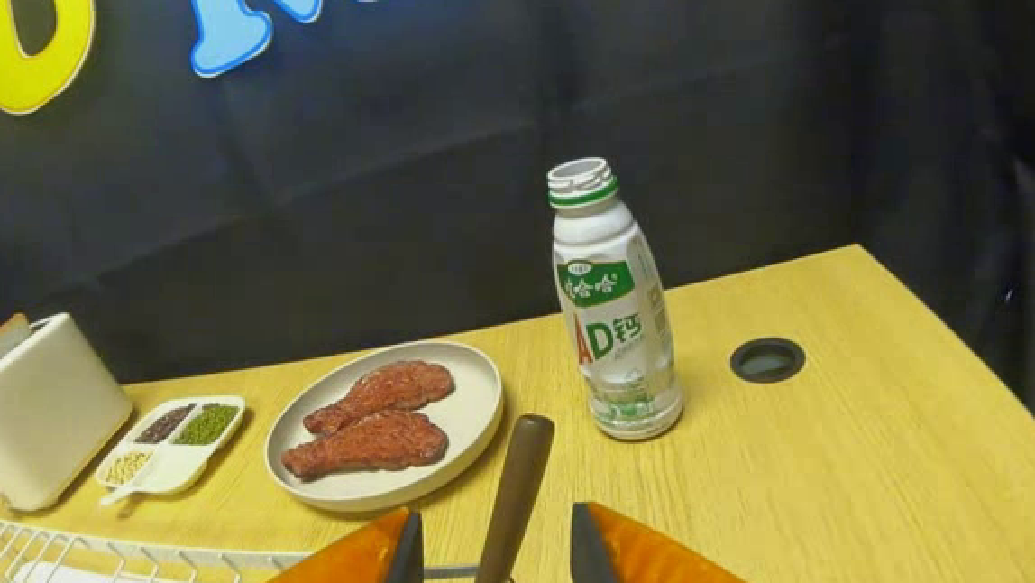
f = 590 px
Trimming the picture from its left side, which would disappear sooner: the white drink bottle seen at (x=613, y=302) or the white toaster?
The white toaster.
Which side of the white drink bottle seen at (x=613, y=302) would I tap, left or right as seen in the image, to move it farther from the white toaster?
Left.
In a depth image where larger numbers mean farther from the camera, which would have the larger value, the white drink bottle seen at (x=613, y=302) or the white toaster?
The white toaster.
